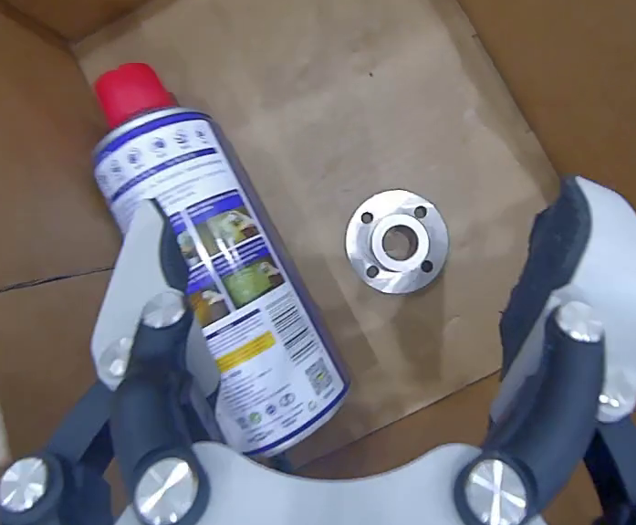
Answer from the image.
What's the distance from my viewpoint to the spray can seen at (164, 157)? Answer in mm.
191
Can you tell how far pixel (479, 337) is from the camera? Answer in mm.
244
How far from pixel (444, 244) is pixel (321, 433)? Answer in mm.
125
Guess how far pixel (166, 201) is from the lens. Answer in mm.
190
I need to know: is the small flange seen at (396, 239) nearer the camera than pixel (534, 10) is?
nope
